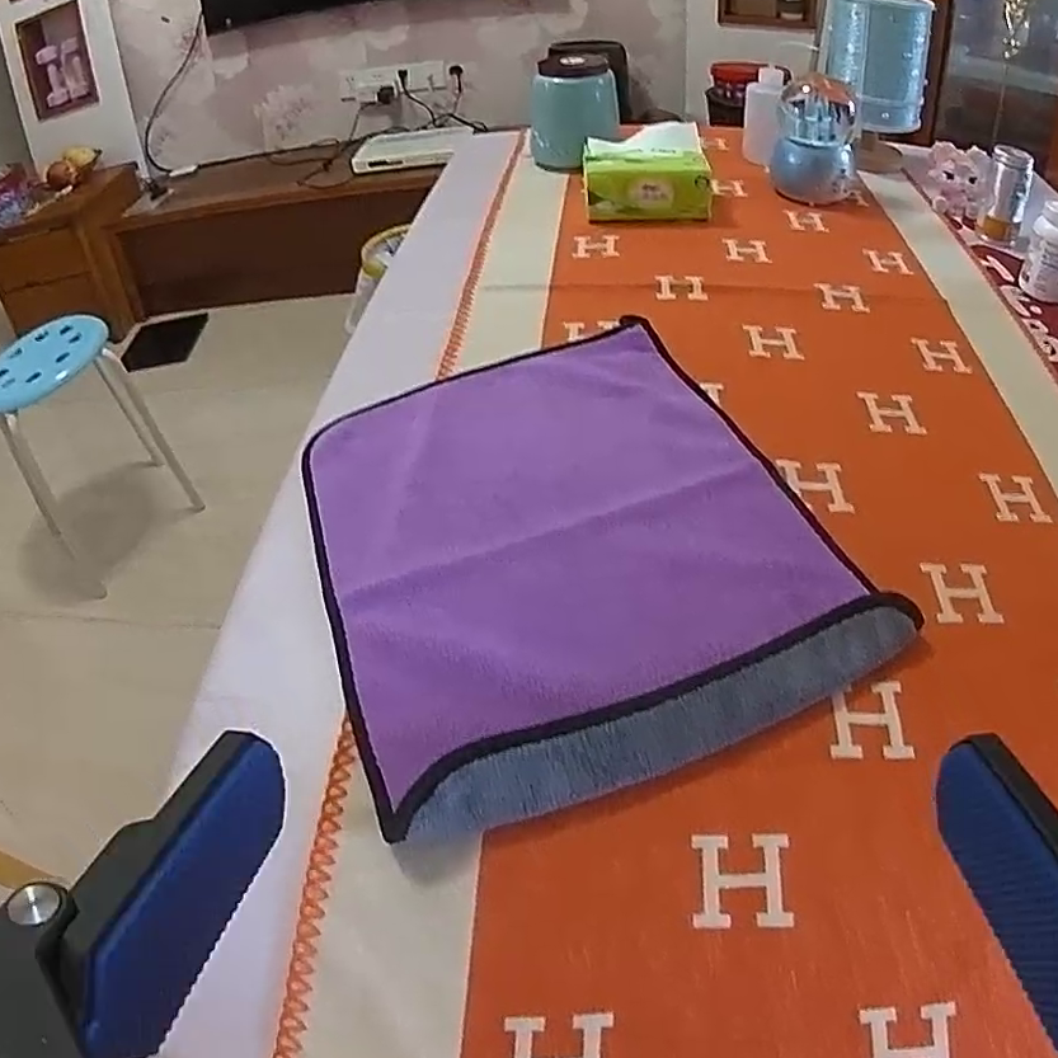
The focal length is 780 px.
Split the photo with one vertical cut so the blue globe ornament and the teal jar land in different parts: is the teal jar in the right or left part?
Left
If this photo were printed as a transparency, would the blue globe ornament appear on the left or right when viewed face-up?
Right
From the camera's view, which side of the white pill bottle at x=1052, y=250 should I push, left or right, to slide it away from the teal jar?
Left
